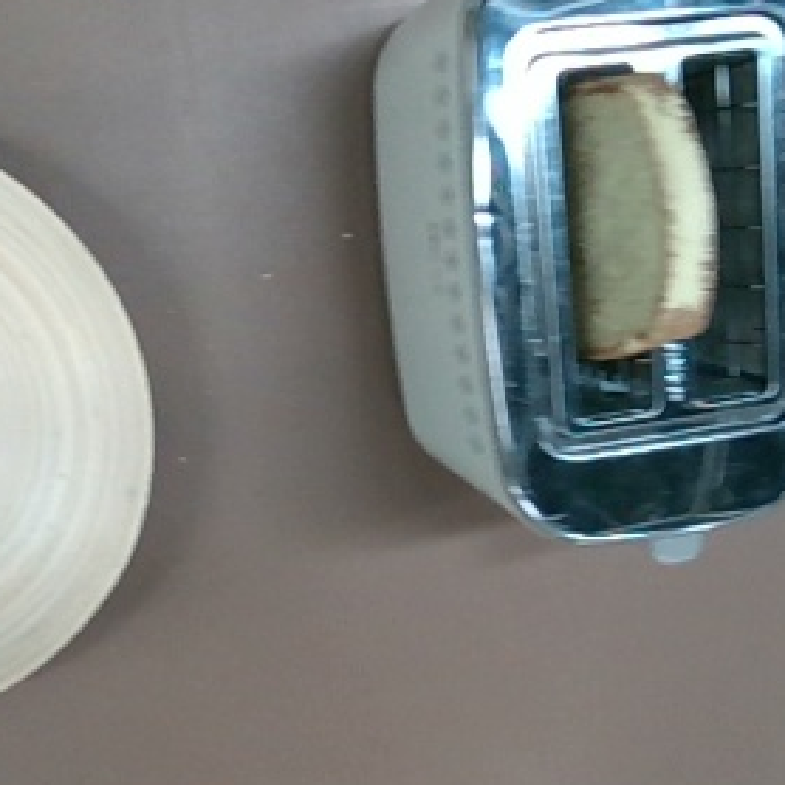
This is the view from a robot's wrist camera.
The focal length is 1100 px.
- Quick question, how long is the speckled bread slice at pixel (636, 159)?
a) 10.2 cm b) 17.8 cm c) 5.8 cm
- a
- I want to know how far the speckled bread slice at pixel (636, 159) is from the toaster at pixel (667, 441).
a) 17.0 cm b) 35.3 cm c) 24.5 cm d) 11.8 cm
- d
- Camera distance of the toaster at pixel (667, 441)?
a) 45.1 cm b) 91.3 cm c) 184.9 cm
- a
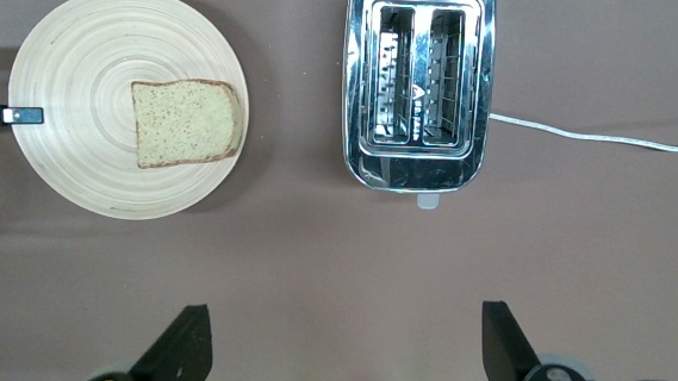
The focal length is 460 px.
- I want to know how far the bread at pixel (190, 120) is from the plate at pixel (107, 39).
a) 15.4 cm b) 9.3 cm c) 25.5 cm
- a
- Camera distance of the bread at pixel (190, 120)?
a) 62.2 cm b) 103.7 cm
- a
